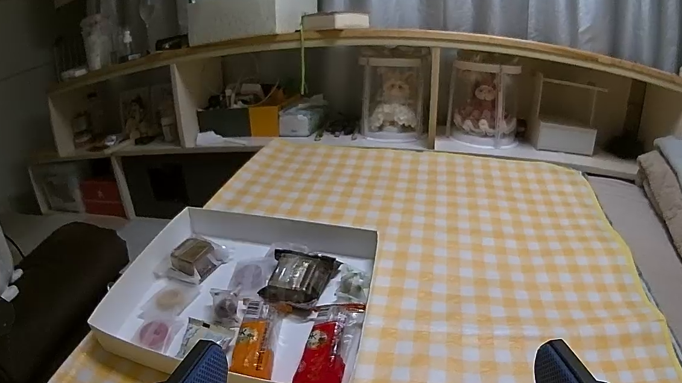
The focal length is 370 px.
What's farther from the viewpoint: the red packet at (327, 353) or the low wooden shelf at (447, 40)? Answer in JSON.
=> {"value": "low wooden shelf"}
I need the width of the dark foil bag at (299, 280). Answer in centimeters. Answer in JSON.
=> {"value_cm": 7.2}
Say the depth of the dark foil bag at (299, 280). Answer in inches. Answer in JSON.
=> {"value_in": 17.5}
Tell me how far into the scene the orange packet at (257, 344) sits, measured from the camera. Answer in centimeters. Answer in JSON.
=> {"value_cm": 36.8}
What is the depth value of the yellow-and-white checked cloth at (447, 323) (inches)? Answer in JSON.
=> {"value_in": 17.8}
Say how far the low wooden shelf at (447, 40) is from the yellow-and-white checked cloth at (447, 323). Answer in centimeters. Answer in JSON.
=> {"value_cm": 60.4}
